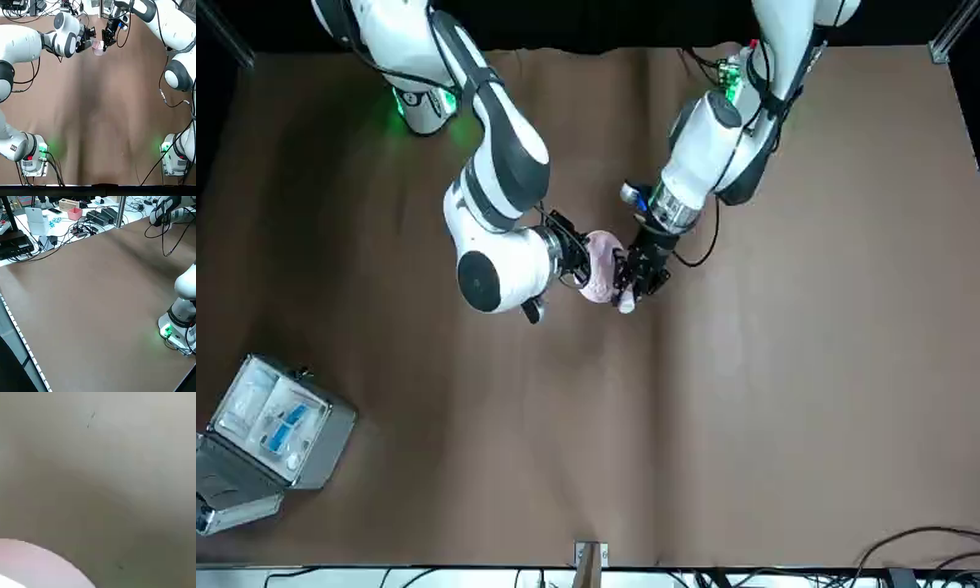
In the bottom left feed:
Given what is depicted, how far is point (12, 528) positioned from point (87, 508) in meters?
0.086

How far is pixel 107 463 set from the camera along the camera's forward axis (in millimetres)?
390

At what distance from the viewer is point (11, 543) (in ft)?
0.511

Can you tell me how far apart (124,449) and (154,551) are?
15.6 centimetres

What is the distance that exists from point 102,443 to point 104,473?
3.5 cm

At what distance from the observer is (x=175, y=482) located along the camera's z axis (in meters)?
0.414

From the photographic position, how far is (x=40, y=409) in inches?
13.74

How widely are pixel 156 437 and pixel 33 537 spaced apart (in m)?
0.177

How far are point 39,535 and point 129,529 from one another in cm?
10.4

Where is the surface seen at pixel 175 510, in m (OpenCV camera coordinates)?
(0.090, 0.025, 0.438)

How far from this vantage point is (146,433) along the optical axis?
0.375m

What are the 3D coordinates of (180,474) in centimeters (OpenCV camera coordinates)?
(8.9, -1.6, 40.8)

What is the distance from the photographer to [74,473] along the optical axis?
0.392 meters

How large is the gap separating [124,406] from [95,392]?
2.9 centimetres

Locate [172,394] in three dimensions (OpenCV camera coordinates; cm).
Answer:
(6.9, -8.6, 35.5)

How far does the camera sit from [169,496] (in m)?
0.424

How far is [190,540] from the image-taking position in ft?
1.545

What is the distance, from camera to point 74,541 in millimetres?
447
